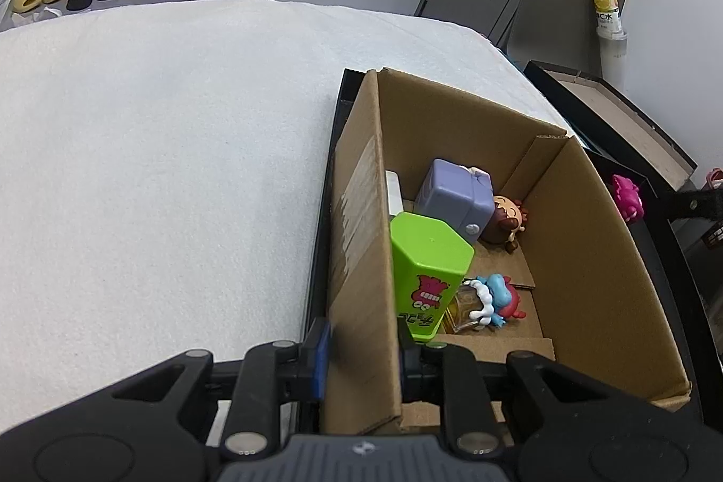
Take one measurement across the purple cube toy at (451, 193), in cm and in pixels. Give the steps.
Actual size ~ 5.0 cm
Edges: (425, 178), (492, 216)
Apparent size = sqrt((492 - 425)**2 + (216 - 178)**2) = 77 px
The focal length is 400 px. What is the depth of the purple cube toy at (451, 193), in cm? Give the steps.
Distance = focal length * actual size / apparent size = 400 * 5.0 / 77 = 26.0 cm
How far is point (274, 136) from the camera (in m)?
0.31
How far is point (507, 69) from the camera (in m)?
0.55
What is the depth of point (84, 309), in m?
0.18
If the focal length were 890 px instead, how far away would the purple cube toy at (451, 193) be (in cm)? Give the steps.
Distance = focal length * actual size / apparent size = 890 * 5.0 / 77 = 57.8 cm
